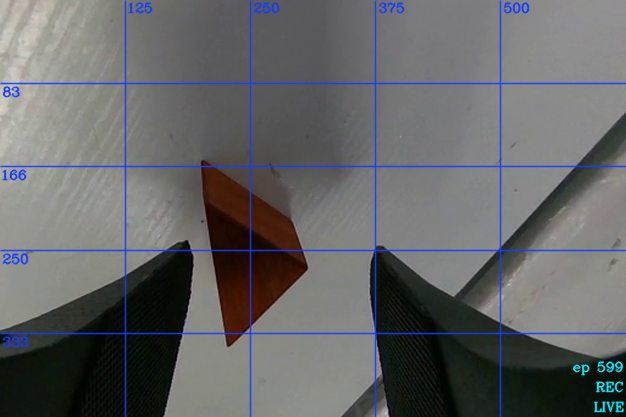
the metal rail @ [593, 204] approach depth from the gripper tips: 4.4 cm
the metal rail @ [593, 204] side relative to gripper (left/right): right
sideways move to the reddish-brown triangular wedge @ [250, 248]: left: 0.8 cm
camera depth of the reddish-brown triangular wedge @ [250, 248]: 14.6 cm
